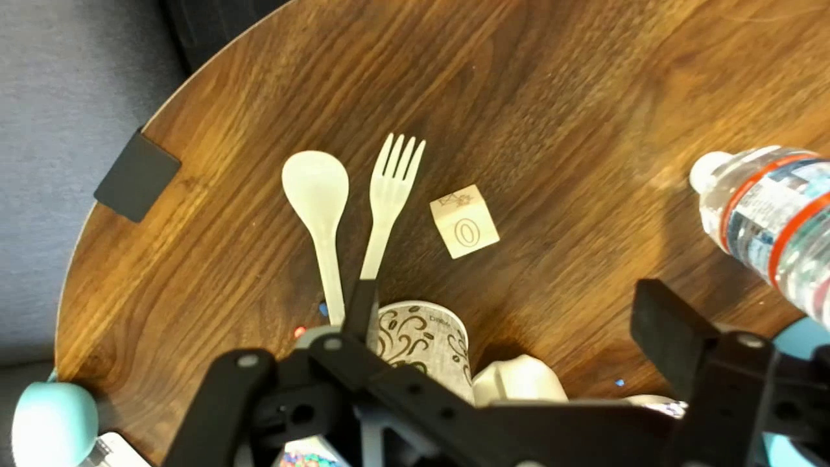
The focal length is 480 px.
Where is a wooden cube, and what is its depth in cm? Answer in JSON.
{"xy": [465, 224], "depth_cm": 27.4}
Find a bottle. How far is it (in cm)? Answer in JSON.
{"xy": [765, 211], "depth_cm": 21.9}
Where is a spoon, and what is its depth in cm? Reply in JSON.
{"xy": [316, 185], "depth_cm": 27.4}
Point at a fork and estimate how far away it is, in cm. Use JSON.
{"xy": [393, 185], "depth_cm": 28.3}
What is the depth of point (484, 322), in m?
0.349
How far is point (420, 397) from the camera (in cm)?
8.9
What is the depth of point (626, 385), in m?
0.394
